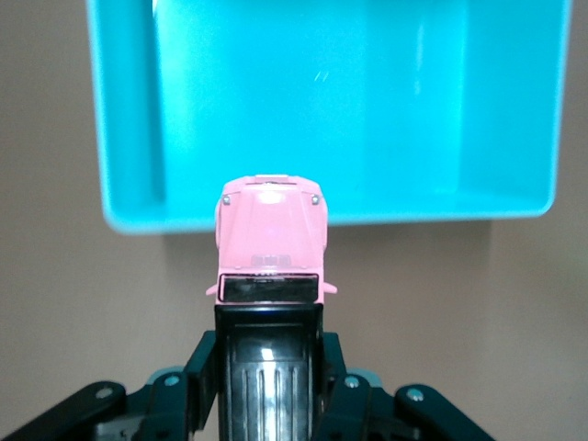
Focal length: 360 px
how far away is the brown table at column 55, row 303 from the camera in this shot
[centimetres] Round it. 30cm
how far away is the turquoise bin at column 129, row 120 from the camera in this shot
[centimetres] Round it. 24cm
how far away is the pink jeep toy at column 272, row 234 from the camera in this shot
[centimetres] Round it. 16cm
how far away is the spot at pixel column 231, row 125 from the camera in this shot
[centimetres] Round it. 32cm
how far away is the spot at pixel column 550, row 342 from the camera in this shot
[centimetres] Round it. 43cm
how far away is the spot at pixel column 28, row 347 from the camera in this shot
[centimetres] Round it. 30cm
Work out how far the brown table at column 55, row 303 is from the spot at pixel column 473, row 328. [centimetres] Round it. 42cm
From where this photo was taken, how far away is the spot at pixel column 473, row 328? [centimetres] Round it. 40cm
